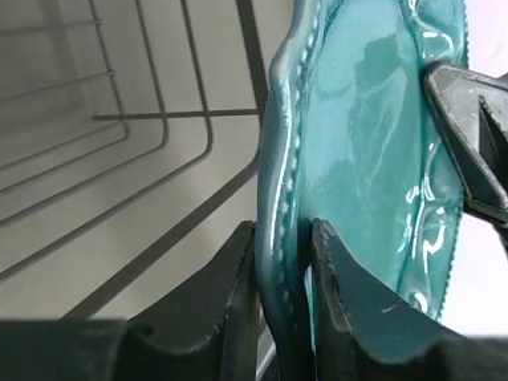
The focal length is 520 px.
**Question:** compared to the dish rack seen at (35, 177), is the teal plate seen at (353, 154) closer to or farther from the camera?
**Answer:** Closer

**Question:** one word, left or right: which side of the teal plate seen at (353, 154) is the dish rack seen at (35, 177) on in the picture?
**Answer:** Left

